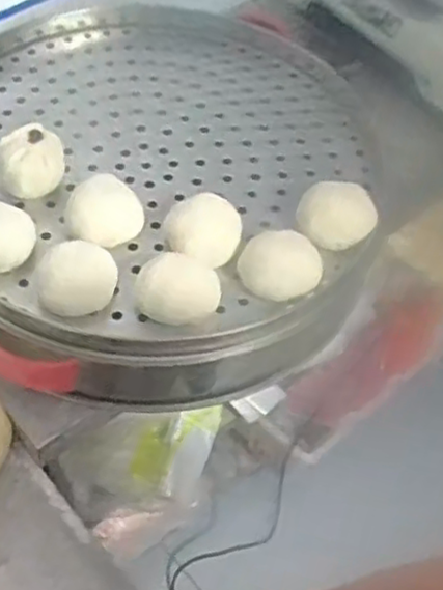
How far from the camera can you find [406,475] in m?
1.935

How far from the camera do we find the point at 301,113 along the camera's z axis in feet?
2.896

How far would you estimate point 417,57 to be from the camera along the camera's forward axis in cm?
103.9

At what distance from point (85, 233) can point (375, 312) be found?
0.700 metres

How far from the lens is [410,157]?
1101mm

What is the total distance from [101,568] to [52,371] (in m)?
0.186

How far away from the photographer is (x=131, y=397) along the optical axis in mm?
690

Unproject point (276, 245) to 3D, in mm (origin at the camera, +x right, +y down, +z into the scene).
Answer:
(47, -42, 706)

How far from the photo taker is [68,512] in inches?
26.26

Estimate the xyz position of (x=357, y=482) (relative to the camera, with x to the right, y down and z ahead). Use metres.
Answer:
(0.345, 0.489, 1.949)

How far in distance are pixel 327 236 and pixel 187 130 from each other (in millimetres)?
210

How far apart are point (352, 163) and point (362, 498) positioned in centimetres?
131.7

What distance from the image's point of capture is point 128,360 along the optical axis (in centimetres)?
63.8

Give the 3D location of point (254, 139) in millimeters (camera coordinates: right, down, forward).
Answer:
(31, -164, 853)

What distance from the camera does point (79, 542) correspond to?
0.650 metres

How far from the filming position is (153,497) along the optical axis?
0.980 metres

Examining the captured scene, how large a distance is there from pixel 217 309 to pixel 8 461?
244 mm

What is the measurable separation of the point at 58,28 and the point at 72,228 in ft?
1.030
